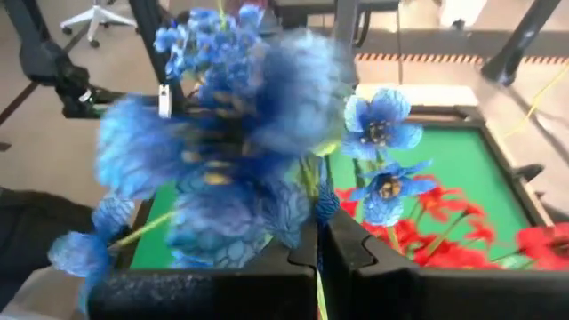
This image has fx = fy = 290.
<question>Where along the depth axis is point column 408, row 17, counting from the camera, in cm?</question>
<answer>~301 centimeters</answer>
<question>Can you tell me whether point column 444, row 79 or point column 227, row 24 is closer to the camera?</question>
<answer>Point column 227, row 24</answer>
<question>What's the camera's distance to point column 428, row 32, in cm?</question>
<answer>~280 centimeters</answer>
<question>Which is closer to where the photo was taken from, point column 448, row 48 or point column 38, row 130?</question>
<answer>Point column 38, row 130</answer>
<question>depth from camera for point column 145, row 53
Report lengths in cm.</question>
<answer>~235 centimeters</answer>
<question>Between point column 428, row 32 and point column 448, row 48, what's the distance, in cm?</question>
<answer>~32 centimeters</answer>
